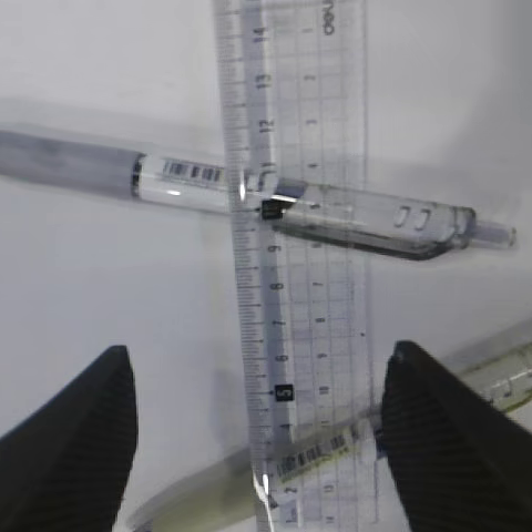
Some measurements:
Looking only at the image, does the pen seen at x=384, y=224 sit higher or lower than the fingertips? Higher
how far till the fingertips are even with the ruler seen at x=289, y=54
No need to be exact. 4 centimetres
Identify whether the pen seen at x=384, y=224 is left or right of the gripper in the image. Right
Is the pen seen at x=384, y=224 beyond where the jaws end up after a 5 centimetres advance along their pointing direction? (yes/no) No
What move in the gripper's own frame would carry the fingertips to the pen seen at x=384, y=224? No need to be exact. 3 centimetres right, then 2 centimetres up, then 2 centimetres forward
